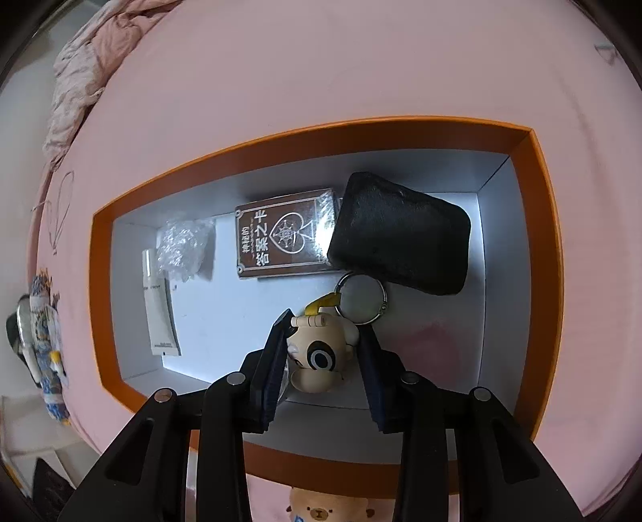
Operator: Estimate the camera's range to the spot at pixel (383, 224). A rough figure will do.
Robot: 9 cm.
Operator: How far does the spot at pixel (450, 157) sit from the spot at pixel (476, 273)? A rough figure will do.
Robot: 6 cm.
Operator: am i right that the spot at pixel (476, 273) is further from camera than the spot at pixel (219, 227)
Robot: No.
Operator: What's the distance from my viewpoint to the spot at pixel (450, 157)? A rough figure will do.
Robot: 8 cm.
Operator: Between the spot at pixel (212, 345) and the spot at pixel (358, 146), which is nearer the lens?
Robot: The spot at pixel (358, 146).
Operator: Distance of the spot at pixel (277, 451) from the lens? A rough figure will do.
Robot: 9 cm.
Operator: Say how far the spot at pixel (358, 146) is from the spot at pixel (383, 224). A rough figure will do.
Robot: 3 cm.
